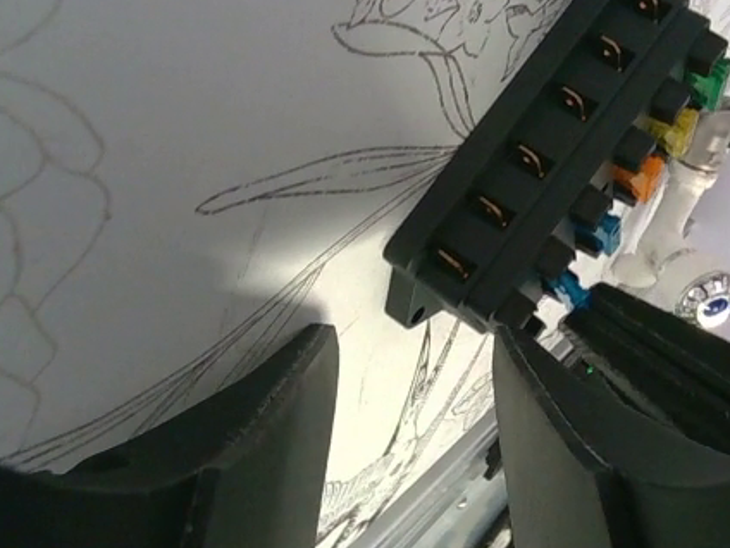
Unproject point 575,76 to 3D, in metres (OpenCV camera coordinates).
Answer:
(0.049, -0.046, 0.153)

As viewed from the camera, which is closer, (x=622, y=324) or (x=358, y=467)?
(x=622, y=324)

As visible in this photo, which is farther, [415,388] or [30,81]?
[415,388]

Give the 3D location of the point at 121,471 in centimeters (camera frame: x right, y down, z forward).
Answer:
(-2.5, 2.0, 7.2)

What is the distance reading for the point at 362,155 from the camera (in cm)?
12.4

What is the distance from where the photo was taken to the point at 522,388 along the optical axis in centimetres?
10.5

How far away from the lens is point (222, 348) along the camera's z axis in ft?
0.42

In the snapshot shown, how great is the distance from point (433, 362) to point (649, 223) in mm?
239

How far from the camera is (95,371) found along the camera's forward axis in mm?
103

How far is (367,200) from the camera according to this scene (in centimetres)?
13.5

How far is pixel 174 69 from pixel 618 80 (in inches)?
4.31

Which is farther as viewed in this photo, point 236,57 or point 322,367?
point 322,367

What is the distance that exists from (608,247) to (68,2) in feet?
0.44

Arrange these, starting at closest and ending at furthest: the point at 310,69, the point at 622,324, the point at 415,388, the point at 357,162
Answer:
1. the point at 310,69
2. the point at 357,162
3. the point at 622,324
4. the point at 415,388

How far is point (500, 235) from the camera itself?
0.15m

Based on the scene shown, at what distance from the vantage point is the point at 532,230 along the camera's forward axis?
0.15 m

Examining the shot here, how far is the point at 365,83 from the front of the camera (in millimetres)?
111

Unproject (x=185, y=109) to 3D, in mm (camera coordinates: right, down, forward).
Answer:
(-23, -21, 86)

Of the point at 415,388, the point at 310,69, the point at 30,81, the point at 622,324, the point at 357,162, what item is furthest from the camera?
the point at 415,388

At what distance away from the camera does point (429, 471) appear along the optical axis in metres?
0.35

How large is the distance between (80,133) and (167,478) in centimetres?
3.9

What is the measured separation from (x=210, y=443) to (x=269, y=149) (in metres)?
0.04
